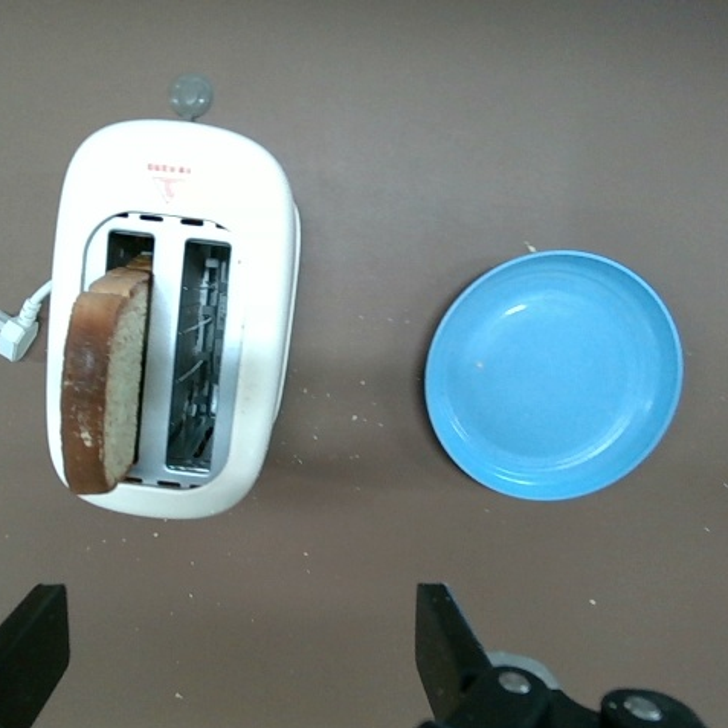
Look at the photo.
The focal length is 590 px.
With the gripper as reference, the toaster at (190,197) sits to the left.
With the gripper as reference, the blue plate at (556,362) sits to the right.
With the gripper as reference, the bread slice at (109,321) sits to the left.
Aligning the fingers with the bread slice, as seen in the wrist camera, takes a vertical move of 8cm up.
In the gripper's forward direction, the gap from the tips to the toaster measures 16cm.
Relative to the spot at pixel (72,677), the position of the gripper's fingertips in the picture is higher.
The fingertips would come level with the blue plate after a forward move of 32cm.
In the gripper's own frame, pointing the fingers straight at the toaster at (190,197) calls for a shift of 4cm left and 14cm up.
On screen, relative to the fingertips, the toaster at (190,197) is higher.
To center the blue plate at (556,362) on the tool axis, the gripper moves 23cm right and 4cm up.
